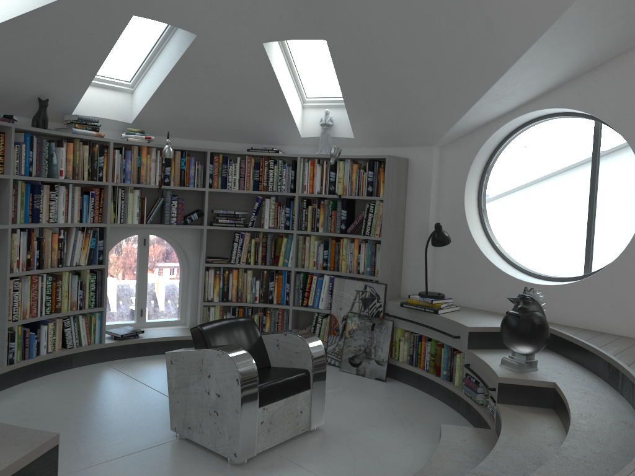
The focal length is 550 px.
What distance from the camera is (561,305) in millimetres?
4476

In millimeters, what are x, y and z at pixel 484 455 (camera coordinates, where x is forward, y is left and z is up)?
(3165, -959, -1350)

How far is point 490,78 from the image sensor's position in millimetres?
4110

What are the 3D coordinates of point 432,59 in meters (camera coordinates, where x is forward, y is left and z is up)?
(4.21, -0.88, 1.24)

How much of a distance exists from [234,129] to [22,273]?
2.41 meters

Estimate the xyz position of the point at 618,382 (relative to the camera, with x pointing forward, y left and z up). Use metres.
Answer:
(3.36, -1.84, -0.98)

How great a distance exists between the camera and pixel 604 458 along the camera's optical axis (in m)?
2.42

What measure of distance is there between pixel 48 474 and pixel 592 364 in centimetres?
336

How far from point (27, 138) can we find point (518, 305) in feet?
12.9

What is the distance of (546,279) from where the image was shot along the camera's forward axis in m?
4.82

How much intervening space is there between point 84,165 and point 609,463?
440cm

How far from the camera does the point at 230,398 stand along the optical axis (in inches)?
128

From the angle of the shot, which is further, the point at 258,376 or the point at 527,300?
the point at 527,300

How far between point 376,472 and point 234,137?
369 centimetres

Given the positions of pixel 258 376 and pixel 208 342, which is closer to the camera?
pixel 258 376

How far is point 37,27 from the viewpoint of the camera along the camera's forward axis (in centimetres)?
375

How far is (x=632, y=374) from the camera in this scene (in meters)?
3.15

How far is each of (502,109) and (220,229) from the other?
304 centimetres

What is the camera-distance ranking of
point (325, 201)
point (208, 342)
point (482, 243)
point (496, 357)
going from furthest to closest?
point (325, 201) → point (482, 243) → point (496, 357) → point (208, 342)

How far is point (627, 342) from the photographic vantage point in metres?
3.96

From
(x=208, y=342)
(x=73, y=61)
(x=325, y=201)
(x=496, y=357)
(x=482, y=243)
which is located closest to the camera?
(x=208, y=342)

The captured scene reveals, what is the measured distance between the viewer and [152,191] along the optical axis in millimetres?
5578

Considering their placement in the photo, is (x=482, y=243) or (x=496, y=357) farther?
(x=482, y=243)
